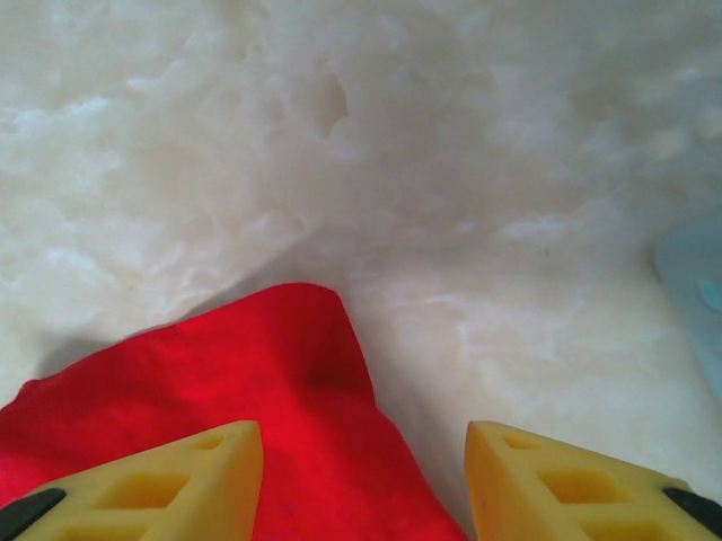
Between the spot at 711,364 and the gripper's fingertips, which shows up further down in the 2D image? the gripper's fingertips
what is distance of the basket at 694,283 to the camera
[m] roughly 0.123 metres
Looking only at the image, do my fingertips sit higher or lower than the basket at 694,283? lower
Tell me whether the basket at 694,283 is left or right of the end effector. right
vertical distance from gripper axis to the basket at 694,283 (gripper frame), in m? up by 0.017 metres
